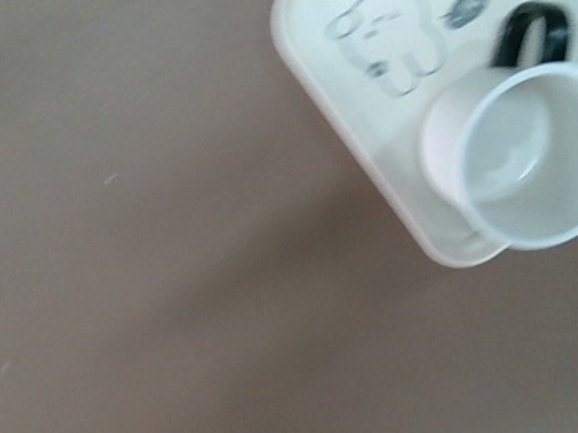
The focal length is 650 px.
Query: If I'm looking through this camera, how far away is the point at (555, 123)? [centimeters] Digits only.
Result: 42.1
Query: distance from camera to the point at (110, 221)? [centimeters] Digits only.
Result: 41.0
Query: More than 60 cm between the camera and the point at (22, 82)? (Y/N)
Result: N
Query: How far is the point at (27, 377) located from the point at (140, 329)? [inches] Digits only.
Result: 3.4
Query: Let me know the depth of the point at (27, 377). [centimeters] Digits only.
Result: 42.7
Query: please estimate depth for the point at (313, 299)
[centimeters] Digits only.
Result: 43.5
